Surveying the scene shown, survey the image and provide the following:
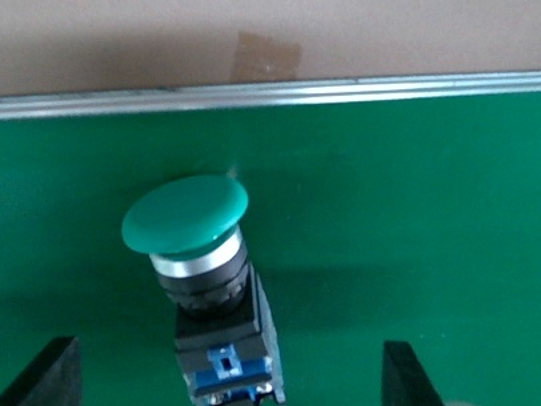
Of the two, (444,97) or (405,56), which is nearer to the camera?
(444,97)

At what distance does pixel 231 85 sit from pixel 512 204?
12.6cm

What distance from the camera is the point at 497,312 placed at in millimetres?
206

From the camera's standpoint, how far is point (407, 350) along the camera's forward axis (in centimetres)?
14.2

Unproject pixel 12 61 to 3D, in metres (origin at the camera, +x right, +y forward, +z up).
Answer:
(-0.112, 0.219, 0.062)

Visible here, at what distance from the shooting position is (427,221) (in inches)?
7.37

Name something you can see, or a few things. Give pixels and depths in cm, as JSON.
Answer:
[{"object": "green-capped button", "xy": [184, 216], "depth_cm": 15.8}]

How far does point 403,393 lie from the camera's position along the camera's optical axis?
0.418 ft

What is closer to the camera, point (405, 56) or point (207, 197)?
point (207, 197)

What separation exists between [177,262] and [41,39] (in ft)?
0.427

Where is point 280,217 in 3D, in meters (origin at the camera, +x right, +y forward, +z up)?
(0.004, 0.182, -0.005)

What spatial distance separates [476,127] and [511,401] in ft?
0.414

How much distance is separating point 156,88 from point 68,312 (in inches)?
4.00

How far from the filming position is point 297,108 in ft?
0.545

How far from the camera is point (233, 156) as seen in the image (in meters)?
0.171

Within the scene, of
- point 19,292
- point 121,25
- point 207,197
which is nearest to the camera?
point 207,197

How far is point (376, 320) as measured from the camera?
0.666 feet

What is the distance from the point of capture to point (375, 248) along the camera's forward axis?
190 millimetres
